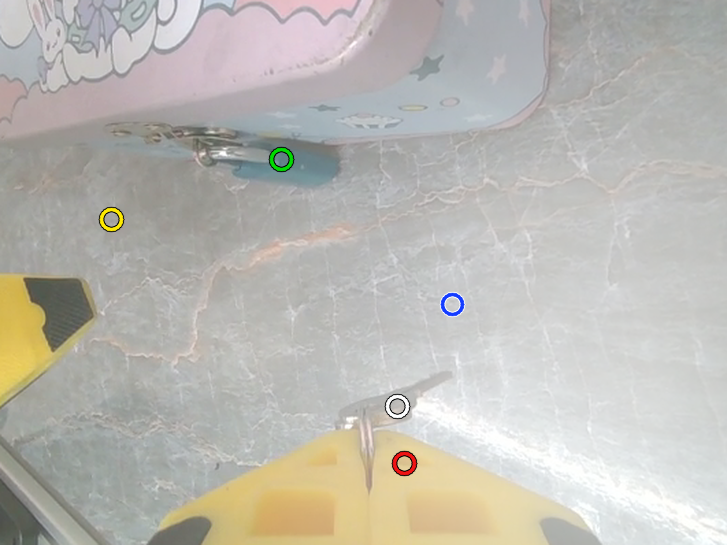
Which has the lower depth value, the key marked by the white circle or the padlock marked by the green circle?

The key

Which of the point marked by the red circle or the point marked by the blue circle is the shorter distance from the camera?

The point marked by the red circle

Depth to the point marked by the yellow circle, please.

27.4 cm

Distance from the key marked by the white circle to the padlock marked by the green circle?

9.4 cm

